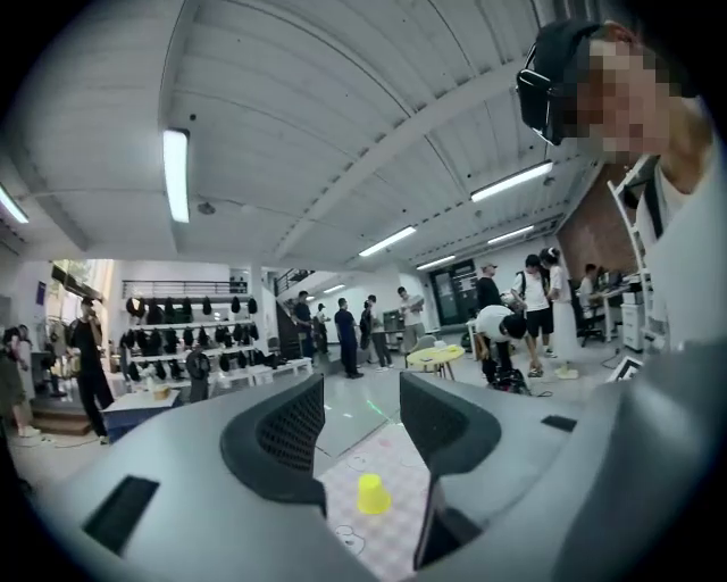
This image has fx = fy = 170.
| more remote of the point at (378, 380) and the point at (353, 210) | point at (378, 380) |
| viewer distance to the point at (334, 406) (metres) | 2.21 |
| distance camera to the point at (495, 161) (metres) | 1.69 |
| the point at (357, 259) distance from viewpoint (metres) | 4.72 |
